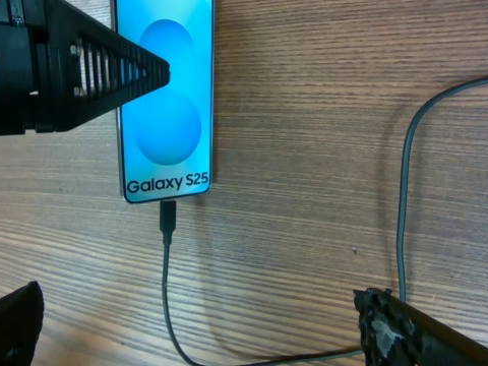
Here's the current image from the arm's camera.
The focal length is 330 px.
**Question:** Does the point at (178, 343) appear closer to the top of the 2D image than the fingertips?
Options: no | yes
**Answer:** no

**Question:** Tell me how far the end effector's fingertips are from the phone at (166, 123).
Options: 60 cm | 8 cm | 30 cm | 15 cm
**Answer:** 15 cm

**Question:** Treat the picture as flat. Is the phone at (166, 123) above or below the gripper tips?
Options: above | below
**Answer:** above

